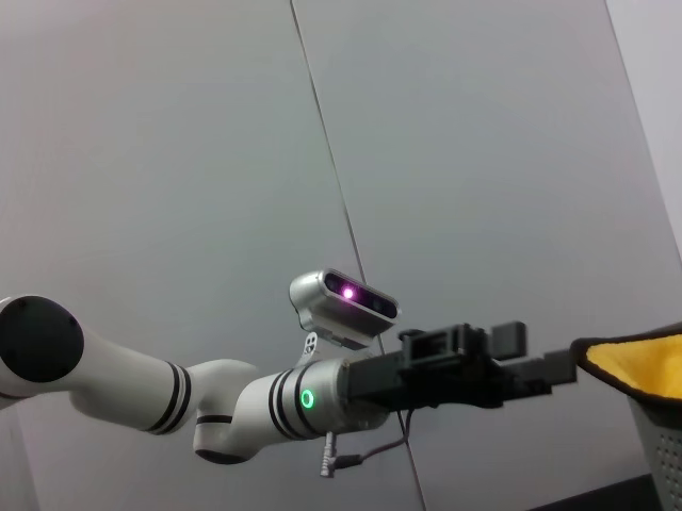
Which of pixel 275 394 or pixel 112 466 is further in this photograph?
pixel 112 466

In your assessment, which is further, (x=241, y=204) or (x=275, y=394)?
(x=241, y=204)

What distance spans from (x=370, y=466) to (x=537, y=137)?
41.1 cm

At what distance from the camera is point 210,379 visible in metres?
0.512

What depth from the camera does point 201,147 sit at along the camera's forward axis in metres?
0.692

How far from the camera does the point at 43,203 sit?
2.206 feet

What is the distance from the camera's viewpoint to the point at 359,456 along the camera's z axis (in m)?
0.663

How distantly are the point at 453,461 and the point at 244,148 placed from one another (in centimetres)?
40.7

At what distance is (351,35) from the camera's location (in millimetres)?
718

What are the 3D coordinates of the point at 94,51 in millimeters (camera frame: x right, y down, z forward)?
(-268, -217, 688)

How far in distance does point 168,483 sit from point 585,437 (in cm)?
45.0

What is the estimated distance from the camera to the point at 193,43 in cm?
69.8

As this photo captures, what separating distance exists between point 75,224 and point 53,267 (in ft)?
0.162

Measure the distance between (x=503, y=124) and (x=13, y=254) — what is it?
543 millimetres

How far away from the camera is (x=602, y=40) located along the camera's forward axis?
76.2 centimetres

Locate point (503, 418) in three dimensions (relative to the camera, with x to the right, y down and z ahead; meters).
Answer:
(0.170, 0.178, 0.712)

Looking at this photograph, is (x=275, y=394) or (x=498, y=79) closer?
(x=275, y=394)

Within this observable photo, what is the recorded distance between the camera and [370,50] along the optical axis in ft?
2.359

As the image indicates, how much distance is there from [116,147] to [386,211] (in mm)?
294

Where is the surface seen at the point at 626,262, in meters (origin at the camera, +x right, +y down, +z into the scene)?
(0.317, 0.006, 0.743)

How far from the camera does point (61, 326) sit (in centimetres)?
42.9
